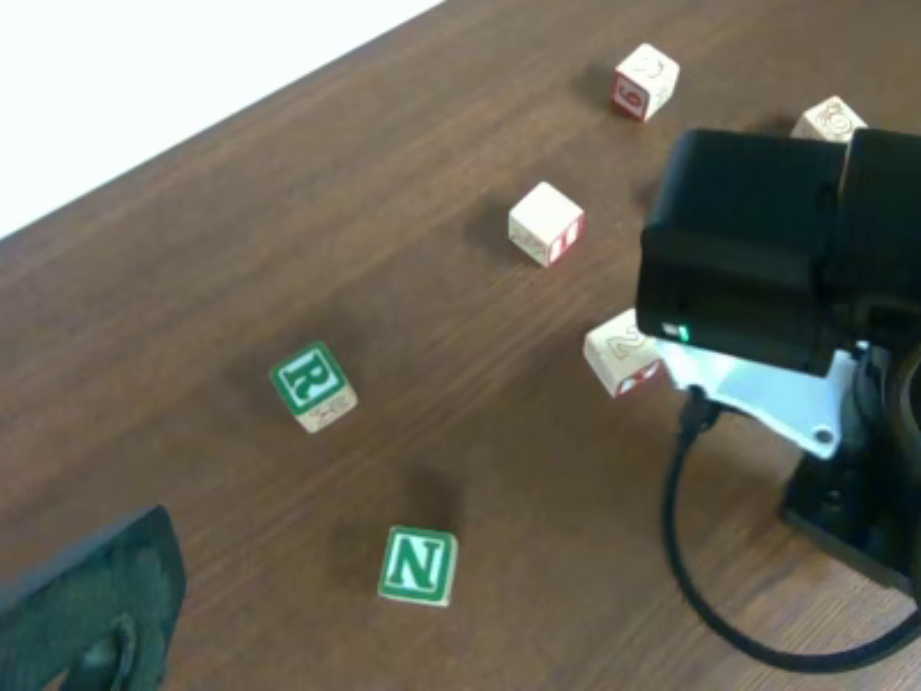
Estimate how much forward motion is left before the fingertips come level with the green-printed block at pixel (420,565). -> 6.8 inches more.
